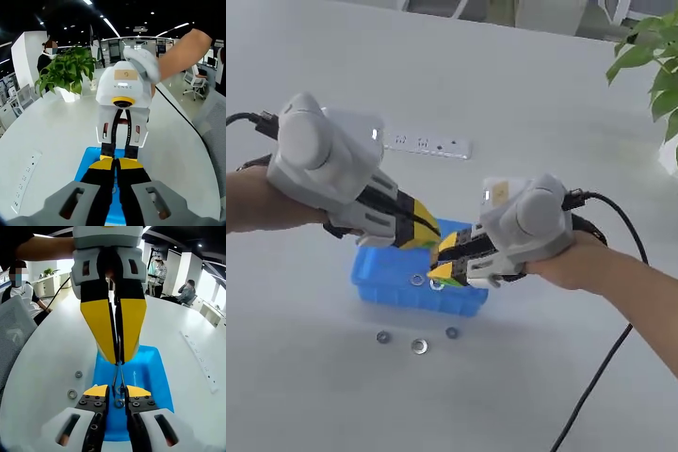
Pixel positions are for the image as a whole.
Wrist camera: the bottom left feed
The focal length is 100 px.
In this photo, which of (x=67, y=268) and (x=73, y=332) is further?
(x=67, y=268)

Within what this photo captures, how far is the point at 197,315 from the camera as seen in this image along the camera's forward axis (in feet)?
2.035

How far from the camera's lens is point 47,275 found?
7.835ft

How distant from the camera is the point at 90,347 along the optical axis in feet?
0.826

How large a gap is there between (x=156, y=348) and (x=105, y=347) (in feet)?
0.520

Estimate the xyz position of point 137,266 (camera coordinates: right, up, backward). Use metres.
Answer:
(0.023, 0.072, -0.078)

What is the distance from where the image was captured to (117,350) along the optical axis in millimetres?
71

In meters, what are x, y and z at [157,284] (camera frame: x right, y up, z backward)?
(0.963, 1.224, -1.826)

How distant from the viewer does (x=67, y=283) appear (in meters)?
3.261

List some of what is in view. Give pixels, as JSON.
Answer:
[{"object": "thin metal tweezers", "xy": [122, 375]}]

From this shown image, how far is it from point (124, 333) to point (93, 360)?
0.565ft

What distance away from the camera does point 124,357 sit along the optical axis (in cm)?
6.9

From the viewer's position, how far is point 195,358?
0.817 feet

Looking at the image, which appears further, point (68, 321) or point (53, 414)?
point (68, 321)

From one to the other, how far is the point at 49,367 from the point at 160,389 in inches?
9.42

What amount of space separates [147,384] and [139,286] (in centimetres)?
18.3

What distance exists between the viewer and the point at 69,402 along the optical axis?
0.470ft

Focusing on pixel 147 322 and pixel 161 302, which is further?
pixel 161 302
